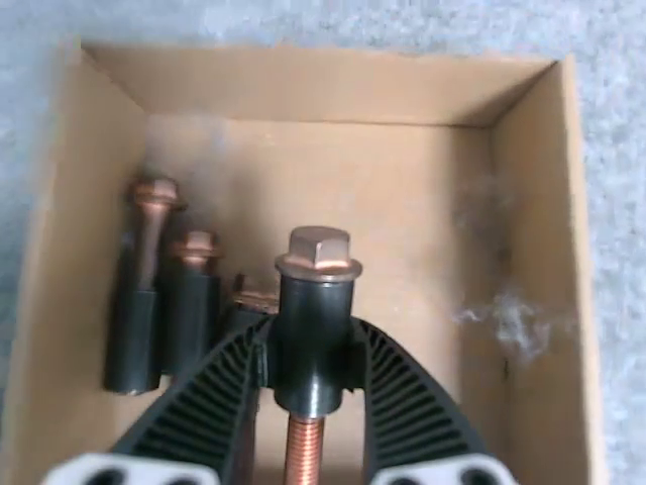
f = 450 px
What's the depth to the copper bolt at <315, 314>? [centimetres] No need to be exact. About 11 cm.
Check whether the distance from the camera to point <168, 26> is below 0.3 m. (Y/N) Y
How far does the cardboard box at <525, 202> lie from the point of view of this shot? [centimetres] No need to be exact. Looks like 17 cm.
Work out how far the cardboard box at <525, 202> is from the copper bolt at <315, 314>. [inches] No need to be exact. Just about 4 in.
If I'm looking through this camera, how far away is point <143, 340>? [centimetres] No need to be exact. Estimated at 15 cm.
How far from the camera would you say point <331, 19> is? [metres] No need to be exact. About 0.20 m.
